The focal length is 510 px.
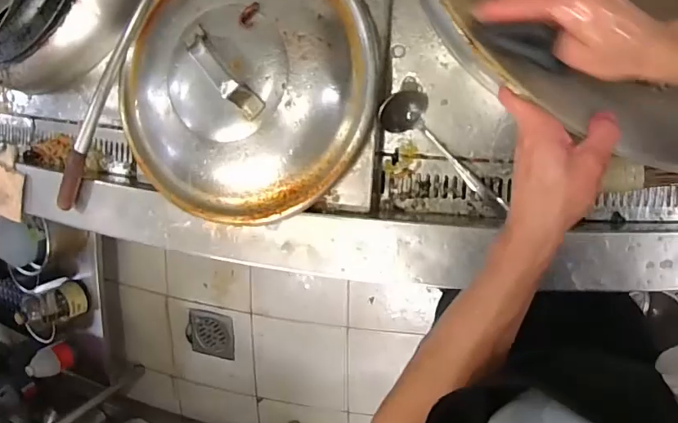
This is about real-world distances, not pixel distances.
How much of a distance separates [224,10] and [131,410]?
4.470ft

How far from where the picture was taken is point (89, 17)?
2.130 feet

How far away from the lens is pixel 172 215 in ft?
2.181

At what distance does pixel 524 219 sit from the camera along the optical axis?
34.8cm

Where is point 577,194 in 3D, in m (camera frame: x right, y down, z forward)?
(0.165, -0.008, 0.327)

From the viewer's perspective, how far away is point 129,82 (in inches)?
25.63

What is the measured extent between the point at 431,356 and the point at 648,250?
0.340m

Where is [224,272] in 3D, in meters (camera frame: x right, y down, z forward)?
(-0.359, 0.200, 1.555)

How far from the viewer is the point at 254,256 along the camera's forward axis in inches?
25.78

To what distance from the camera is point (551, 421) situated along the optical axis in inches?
11.94

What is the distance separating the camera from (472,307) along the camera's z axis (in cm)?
37.5

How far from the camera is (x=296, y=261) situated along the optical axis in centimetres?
64.6

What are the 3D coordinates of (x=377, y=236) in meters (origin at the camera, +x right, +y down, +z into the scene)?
(0.046, 0.030, 0.621)

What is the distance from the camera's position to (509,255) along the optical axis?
35.3cm

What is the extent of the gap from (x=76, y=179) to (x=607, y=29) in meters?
0.697
